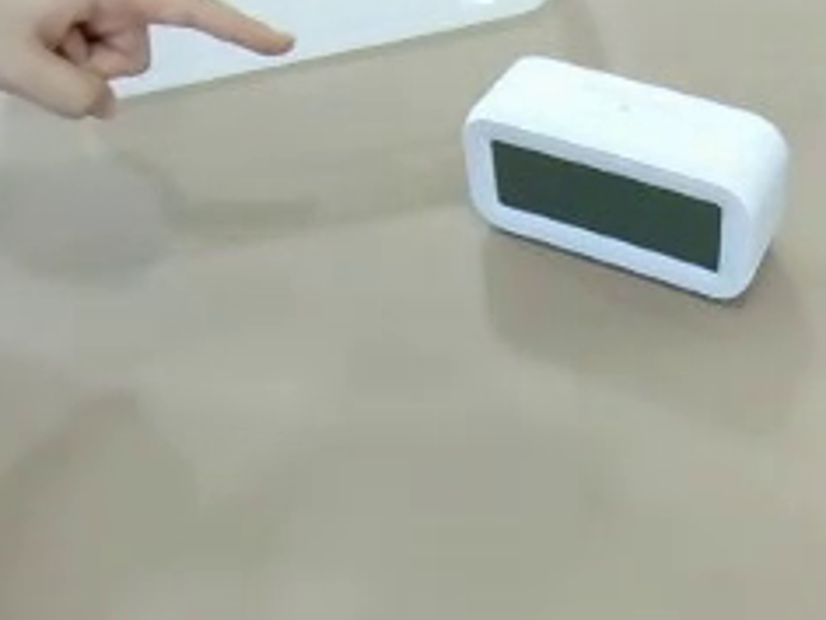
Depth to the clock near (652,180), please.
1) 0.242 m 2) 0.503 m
2
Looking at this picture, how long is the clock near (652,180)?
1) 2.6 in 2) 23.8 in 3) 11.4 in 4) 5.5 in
4
